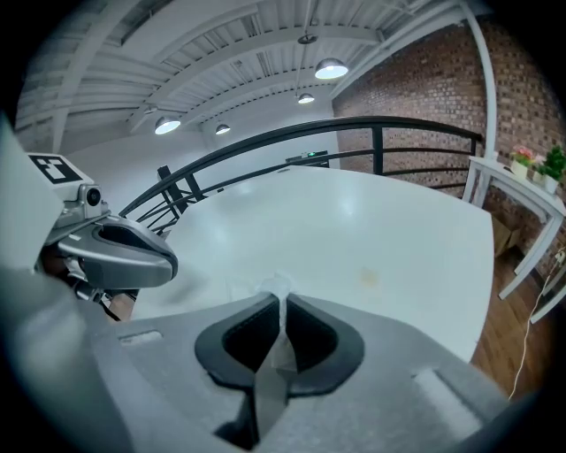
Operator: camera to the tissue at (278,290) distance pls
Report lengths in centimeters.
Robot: Close to 10.2 cm.
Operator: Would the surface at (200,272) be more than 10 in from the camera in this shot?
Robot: no
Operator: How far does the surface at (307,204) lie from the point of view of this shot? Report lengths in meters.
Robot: I'd estimate 0.270 m.
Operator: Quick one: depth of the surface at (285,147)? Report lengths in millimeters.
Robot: 4776 mm, roughly.
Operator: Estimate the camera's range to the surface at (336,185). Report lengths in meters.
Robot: The depth is 0.322 m.
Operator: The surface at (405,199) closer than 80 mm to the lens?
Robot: no
